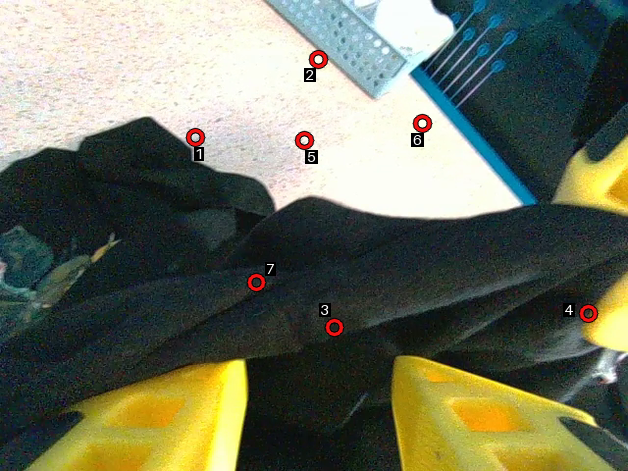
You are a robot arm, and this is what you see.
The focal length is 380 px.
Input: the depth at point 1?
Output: 0.397 m
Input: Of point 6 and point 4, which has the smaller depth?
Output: Point 4
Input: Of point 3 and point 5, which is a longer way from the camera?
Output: Point 5
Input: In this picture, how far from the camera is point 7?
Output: 0.082 m
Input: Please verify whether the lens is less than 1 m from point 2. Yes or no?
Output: Yes
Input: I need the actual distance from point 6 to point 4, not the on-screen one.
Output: 0.569 m
